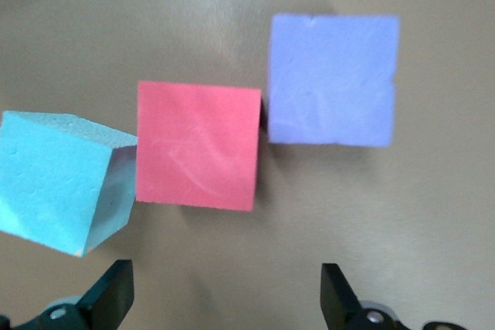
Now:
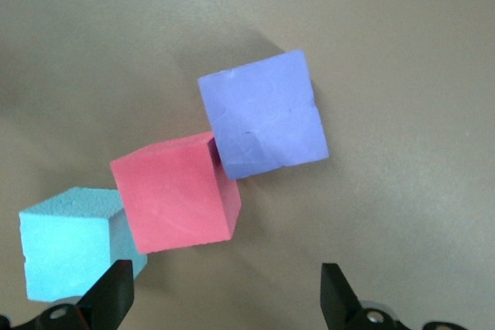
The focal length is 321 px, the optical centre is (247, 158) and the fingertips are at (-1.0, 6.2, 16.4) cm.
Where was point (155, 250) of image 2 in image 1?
[156, 201]
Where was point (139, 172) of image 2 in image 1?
[169, 102]
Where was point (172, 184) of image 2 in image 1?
[204, 127]
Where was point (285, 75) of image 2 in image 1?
[371, 41]
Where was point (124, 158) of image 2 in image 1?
[157, 82]
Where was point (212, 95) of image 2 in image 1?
[283, 39]
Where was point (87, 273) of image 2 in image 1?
[63, 208]
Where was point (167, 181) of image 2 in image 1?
[199, 122]
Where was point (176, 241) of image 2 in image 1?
[187, 196]
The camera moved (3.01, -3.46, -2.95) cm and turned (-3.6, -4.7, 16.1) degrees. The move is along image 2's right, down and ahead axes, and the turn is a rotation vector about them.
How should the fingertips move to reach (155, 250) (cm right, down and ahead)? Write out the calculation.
Match in image 1: (156, 201)
Lens distortion: small
Without the rotation = (156, 201) rotated by (3.6, 4.7, -16.1) degrees = (196, 200)
Shift in y = 200 − 250 = -50 px
Pixels from centre = 200 − 158 = 42 px
Depth = (focal length × move down − pixels from centre × move ahead) / shift = (321 × (-3.46) − 42 × (-2.95)) / (-50) = (-1110.66 − (-123.9)) / (-50) = -986.76 / (-50) = 19.7 cm
Right of the camera = (x − centre x) × depth / focal length = (155 − 247) × 19.7 / 321 = -5.6 cm
Down from the camera = (y − centre y) × depth / focal length = (250 − 158) × 19.7 / 321 = 5.6 cm
From the fingertips = (right, down, depth) − fingertips = (-5.6, 5.6, 19.7) − (-1.0, 6.2, 16.4) = (-4.6, -0.6, 3.3) cm
Is that point where the fingertips would close? no
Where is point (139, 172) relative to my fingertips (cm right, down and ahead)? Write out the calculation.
Match in image 1: (169, 102)
Lens distortion: small
Without the rotation = (169, 102) rotated by (3.6, 4.7, -16.1) degrees = (180, 103)
Shift in y = 103 − 172 = -69 px
Pixels from centre = 103 − 158 = -55 px
Depth = (focal length × move down − pixels from centre × move ahead) / shift = (321 × (-3.46) − (-55) × (-2.95)) / (-69) = (-1110.66 − 162.25) / (-69) = -1272.91 / (-69) = 18.4 cm
Right of the camera = (x − centre x) × depth / focal length = (139 − 247) × 18.4 / 321 = -6.2 cm
Down from the camera = (y − centre y) × depth / focal length = (172 − 158) × 18.4 / 321 = 0.8 cm
From the fingertips = (right, down, depth) − fingertips = (-6.2, 0.8, 18.4) − (-1.0, 6.2, 16.4) = (-5.2, -5.4, 2.0) cm
Is that point where the fingertips would close? no
